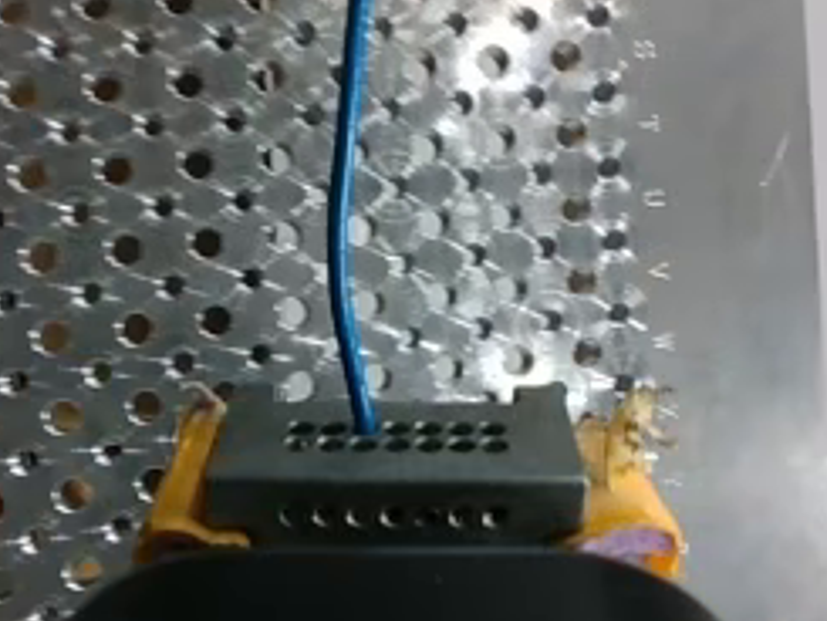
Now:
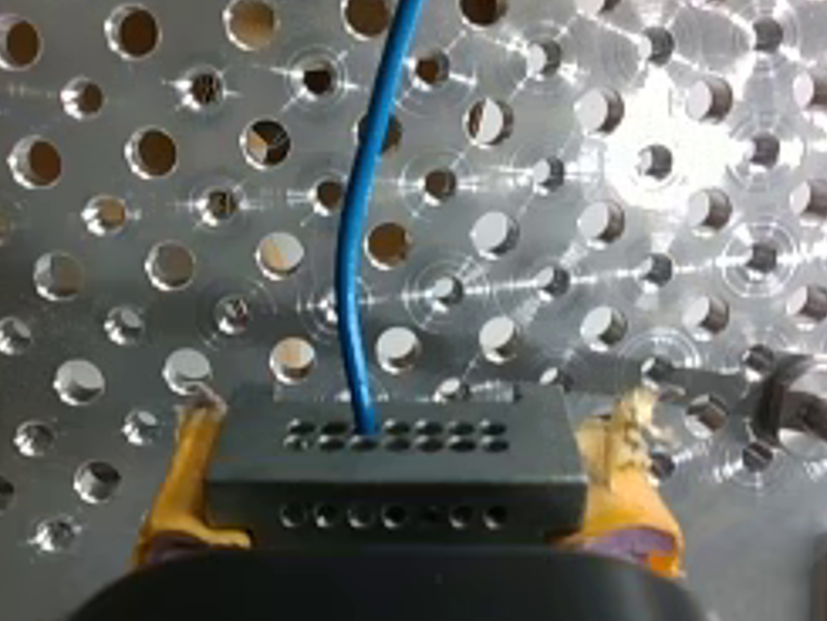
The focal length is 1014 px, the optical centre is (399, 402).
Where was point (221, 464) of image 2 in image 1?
on the gripper
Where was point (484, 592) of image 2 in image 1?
on the gripper
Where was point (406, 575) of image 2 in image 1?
on the gripper
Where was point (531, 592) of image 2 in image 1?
on the gripper
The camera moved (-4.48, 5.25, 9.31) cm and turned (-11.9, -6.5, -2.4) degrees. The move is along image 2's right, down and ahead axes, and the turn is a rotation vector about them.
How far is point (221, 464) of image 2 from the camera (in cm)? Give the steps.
Match in image 1: it moves with the camera, so can't triangulate
Estimated depth ≈ 11.9 cm
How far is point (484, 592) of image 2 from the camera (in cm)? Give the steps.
Match in image 1: it moves with the camera, so can't triangulate
Estimated depth ≈ 8.5 cm
